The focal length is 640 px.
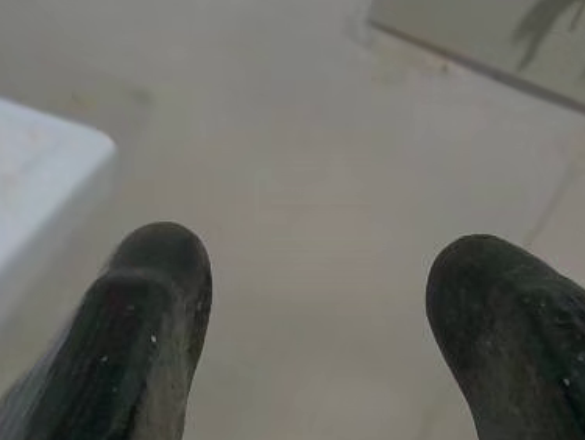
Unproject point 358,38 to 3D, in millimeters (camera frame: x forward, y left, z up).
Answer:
(649, -67, 187)

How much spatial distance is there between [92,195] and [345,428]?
57.4cm

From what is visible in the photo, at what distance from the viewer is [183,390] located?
0.274 feet

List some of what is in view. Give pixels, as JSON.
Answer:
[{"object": "pale wall", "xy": [242, 63]}]

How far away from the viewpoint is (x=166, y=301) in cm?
7.3

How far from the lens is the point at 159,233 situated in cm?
9.7

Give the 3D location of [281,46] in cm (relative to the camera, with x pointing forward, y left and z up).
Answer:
(65.8, 1.2, 18.2)

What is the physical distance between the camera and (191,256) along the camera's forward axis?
94 mm

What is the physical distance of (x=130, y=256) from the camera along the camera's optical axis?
3.38 inches

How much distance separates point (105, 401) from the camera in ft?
0.19

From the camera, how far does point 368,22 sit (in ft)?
2.10

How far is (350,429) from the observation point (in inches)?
34.43

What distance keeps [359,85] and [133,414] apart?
0.64m
